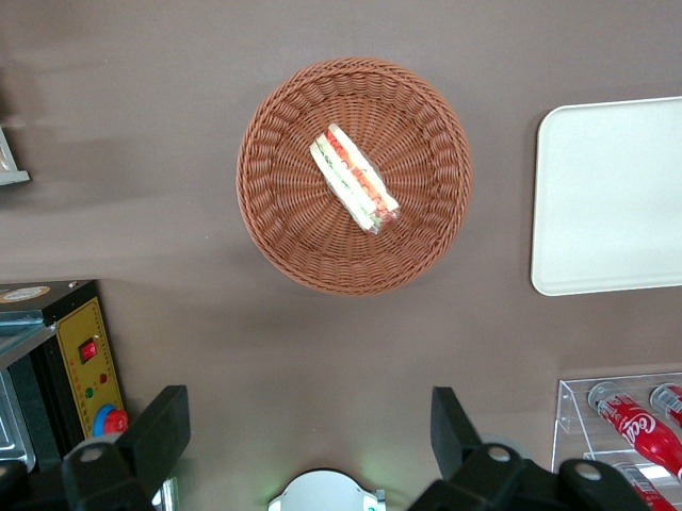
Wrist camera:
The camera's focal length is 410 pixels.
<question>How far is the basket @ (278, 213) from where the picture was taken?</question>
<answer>56.7 centimetres</answer>
